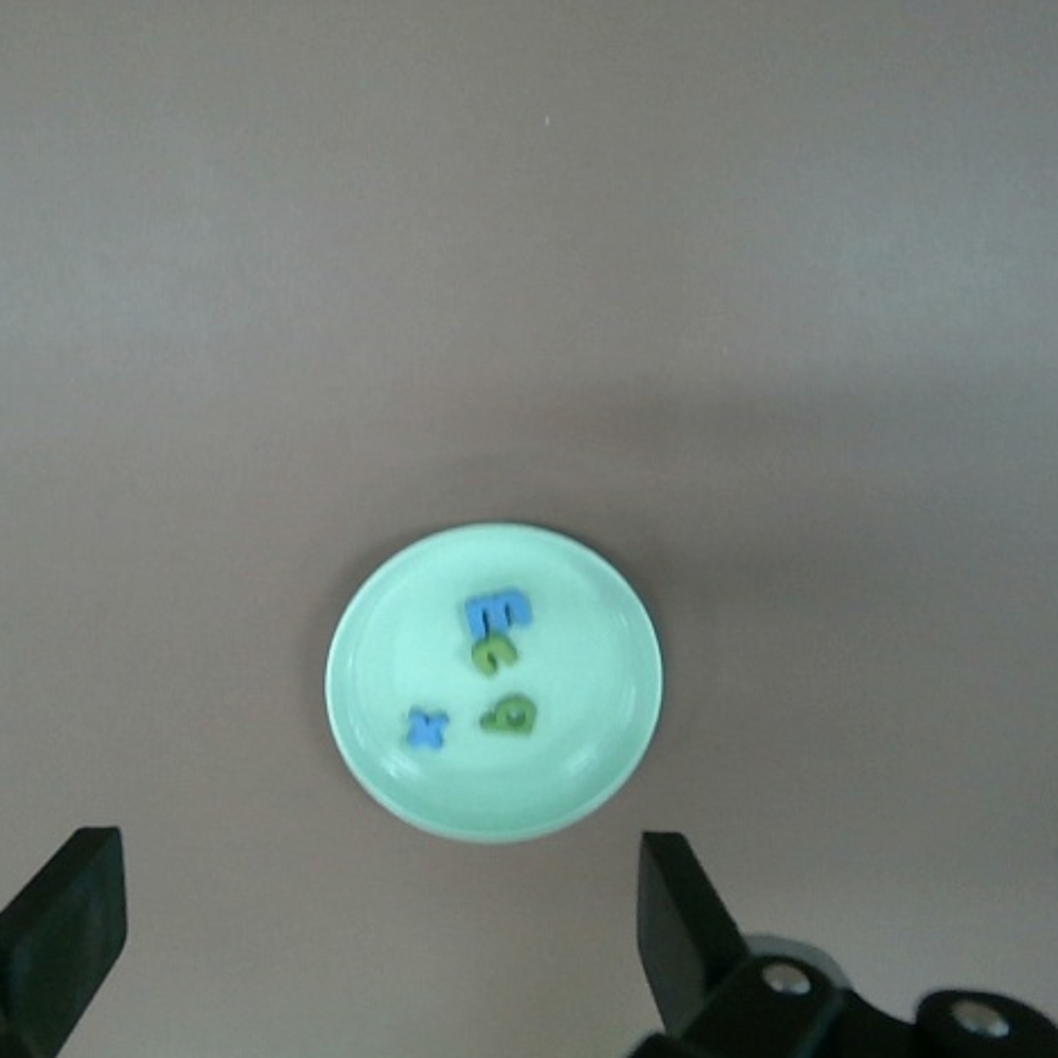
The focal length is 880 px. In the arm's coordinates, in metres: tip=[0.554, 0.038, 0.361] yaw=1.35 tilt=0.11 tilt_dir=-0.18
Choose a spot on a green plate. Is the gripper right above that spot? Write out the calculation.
Green plate: pixel (501, 743)
Spot straight below the gripper: (414, 541)
Gap right in the image: about 0.051 m
Gap up in the image: about -0.137 m
Image right, in the arm's axes = (cos(yaw), sin(yaw)) = (cos(1.35), sin(1.35)) = (0.219, 0.976)
Image up, in the arm's axes = (-sin(yaw), cos(yaw)) = (-0.976, 0.219)
Move = gap right * image right + gap up * image up = 0.051 * (0.219, 0.976) + (-0.137) * (-0.976, 0.219) = (0.145, 0.020) m
Goal = tip + move = (0.554, 0.038) + (0.145, 0.020) = (0.699, 0.058) m
Length of the move = sqrt(0.145^2 + 0.020^2) = 0.146 m
Lined up (within 0.02 m)? 0.146 >= 0.02, so no
